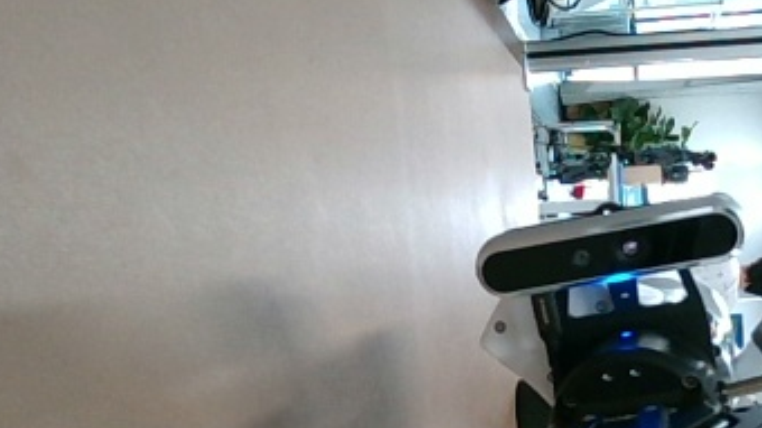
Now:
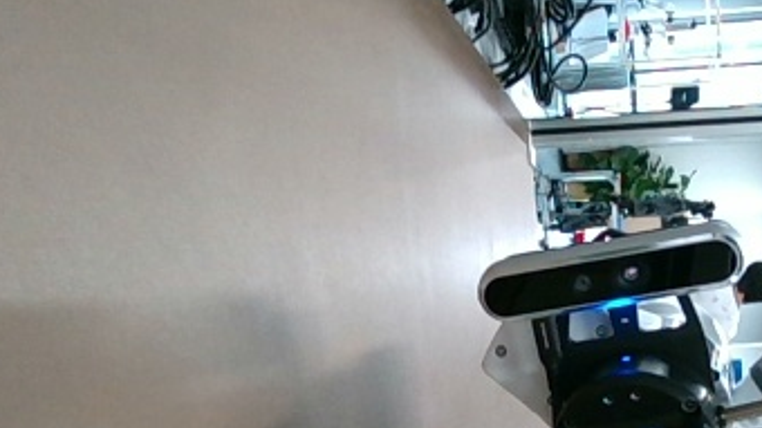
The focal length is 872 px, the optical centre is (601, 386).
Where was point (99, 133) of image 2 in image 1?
out of view
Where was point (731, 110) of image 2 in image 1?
[733, 33]
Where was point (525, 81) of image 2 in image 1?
[520, 0]
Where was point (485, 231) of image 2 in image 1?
[479, 145]
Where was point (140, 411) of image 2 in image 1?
[108, 236]
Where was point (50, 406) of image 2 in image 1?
[8, 206]
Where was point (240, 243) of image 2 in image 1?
[216, 89]
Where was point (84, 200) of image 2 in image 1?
out of view
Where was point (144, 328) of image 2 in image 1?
[111, 150]
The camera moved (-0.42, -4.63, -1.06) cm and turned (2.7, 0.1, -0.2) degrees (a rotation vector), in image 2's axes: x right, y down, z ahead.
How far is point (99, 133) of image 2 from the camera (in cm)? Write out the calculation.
Match in image 1: out of view, so can't triangulate
Depth by eye ≈ 28.7 cm
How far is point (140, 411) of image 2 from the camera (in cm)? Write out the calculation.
Match in image 1: (108, 236)
Lens distortion: small
With the camera's turn undone = (108, 236) rotated by (-2.7, -0.1, 0.2) degrees = (110, 276)
Shift in y = 276 − 411 = -135 px
Pixels from centre = 276 − 386 = -110 px
Depth = (focal length × move down − pixels from centre × move ahead) / shift = (872 × (-4.63) − (-110) × (-1.06)) / (-135) = (-4037.36 − 116.6) / (-135) = -4153.96 / (-135) = 30.8 cm
